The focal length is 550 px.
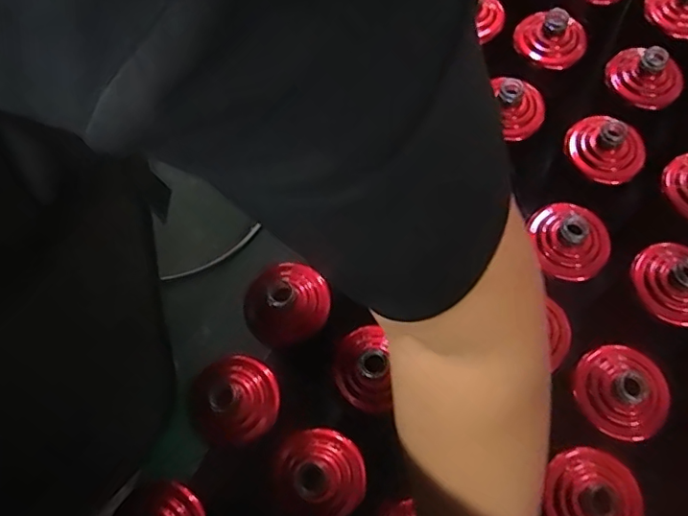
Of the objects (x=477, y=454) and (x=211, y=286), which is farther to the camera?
(x=211, y=286)

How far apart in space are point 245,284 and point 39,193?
1.980 feet

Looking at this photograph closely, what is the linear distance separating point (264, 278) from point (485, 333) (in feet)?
1.032

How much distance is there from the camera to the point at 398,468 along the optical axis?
553 mm

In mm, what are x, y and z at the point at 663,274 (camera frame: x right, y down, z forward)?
(300, 16, 499)

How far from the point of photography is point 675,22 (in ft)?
1.990

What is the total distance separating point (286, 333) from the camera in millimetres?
518

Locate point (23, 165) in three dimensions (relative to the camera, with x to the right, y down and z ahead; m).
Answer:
(-0.191, -0.055, 0.337)

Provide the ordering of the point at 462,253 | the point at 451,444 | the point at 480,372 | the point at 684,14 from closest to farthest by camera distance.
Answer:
the point at 462,253
the point at 480,372
the point at 451,444
the point at 684,14

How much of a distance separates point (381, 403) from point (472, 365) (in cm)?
25.1

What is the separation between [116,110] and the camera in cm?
11.9

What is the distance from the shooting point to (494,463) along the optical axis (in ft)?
0.808

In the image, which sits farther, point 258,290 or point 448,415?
point 258,290

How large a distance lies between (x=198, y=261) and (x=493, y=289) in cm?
72.1

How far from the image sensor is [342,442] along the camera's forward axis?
46.3cm

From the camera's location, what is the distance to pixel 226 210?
0.881 m

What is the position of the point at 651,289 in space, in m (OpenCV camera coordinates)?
(0.286, 0.029, 0.497)

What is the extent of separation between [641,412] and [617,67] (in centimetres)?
37.7

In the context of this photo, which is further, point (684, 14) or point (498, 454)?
point (684, 14)

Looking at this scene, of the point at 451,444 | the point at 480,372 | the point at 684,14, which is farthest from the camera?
the point at 684,14

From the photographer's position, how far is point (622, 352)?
18.67 inches

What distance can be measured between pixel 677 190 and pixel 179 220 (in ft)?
2.230

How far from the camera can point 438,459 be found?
0.873 feet
